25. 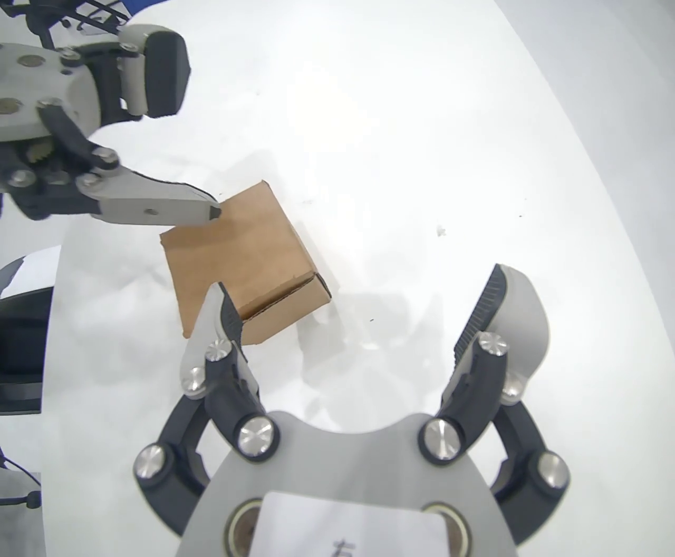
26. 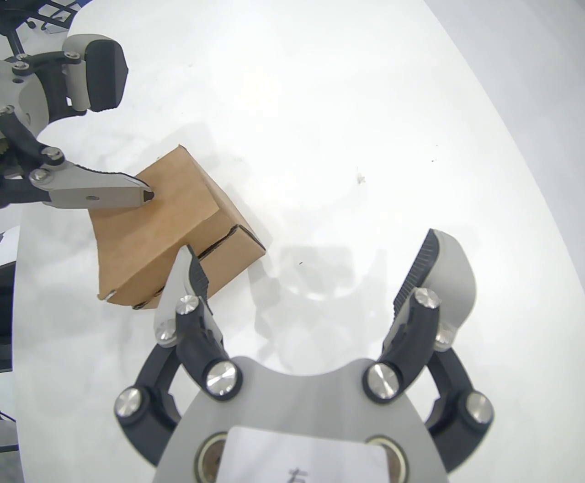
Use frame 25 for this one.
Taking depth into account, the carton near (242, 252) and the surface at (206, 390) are 9.6 cm apart.
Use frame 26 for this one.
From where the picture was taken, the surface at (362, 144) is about 23.6 cm away.
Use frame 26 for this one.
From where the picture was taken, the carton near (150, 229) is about 12.3 cm away.
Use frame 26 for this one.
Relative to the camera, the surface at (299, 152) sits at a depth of 23.8 cm.
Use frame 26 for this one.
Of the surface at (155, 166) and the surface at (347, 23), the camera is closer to the surface at (155, 166).
